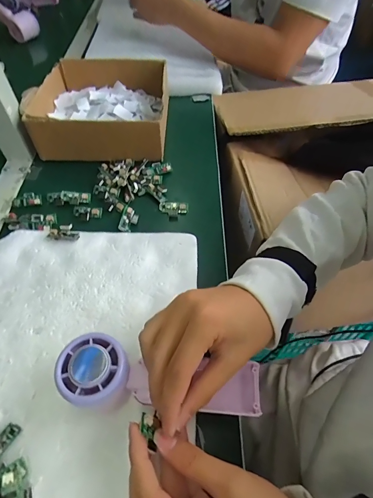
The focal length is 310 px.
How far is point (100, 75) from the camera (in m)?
0.49
